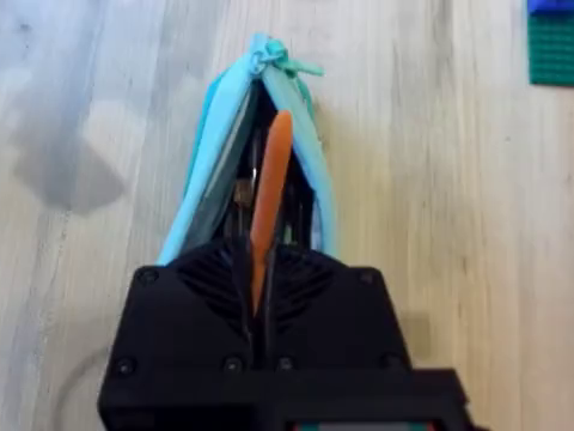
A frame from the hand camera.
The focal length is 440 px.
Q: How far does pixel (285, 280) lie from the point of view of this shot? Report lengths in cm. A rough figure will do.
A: 17 centimetres
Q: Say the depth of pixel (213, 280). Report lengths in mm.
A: 166 millimetres
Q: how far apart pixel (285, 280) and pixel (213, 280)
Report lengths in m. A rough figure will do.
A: 0.03 metres
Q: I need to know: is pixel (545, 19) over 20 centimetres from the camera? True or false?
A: True
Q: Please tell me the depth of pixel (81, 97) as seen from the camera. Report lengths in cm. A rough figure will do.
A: 32 centimetres
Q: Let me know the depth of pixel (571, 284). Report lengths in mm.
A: 318 millimetres
